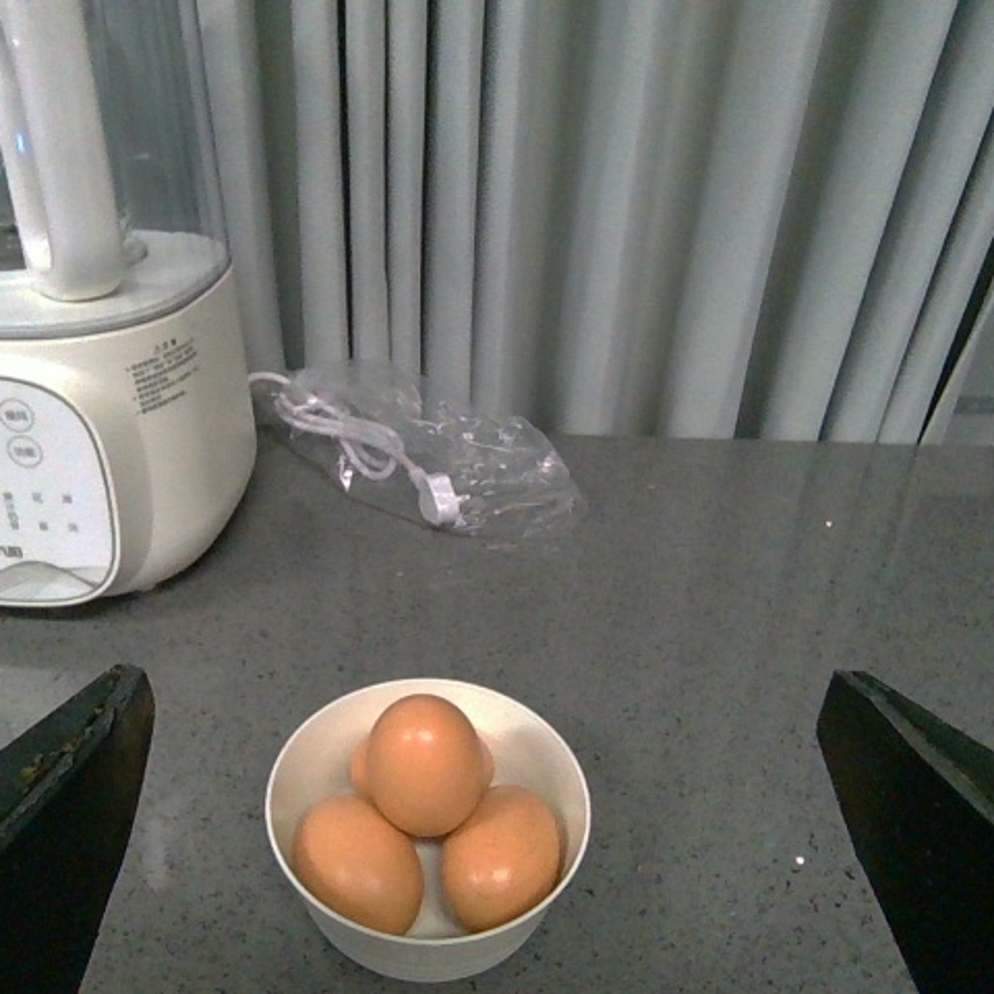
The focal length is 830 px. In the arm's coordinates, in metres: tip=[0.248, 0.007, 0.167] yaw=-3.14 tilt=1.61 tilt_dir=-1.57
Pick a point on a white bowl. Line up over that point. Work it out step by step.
White bowl: pixel (535, 761)
Where the gripper would land: below the picture
Error right in the picture ≈ 0.038 m
Error up in the picture ≈ 0.167 m
Picture right, in the arm's axes = (cos(yaw), sin(yaw)) = (cos(-3.14), sin(-3.14)) = (-1.000, -0.002)
Picture up, in the arm's axes = (-sin(yaw), cos(yaw)) = (0.002, -1.000)
Move = error right × picture right + error up × picture up = 0.038 × (-1.000, -0.002) + 0.167 × (0.002, -1.000) = (-0.038, -0.167) m
Goal = tip + move = (0.248, 0.007) + (-0.038, -0.167) = (0.210, -0.160) m
Length of the move = √((-0.038)² + (-0.167)²) = 0.171 m
Lined up before moving (within 0.02 m)? 0.171 ≥ 0.02, so no
